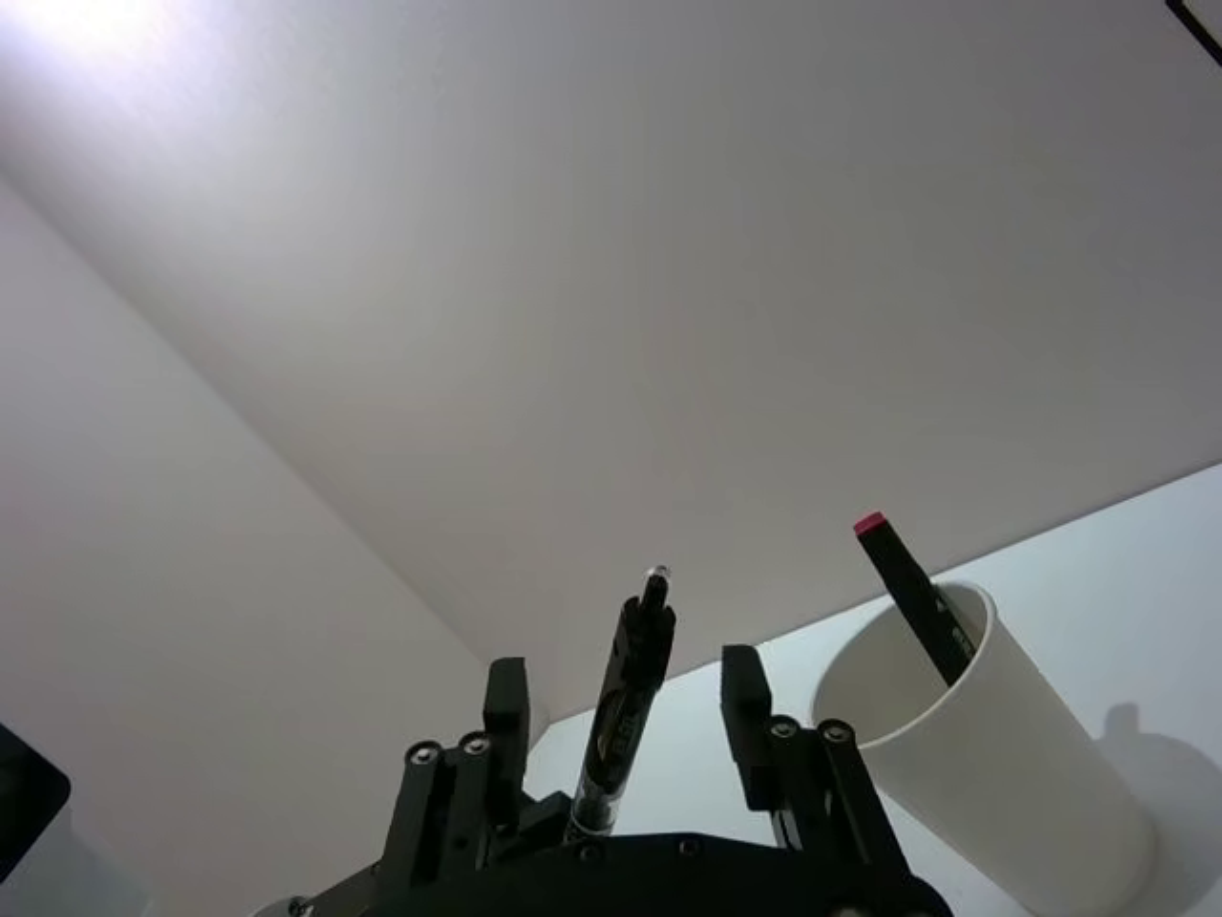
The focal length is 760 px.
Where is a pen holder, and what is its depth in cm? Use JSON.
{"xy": [986, 755], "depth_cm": 25.9}
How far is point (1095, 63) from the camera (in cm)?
35.4
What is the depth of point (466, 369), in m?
0.697
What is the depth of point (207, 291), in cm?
83.6
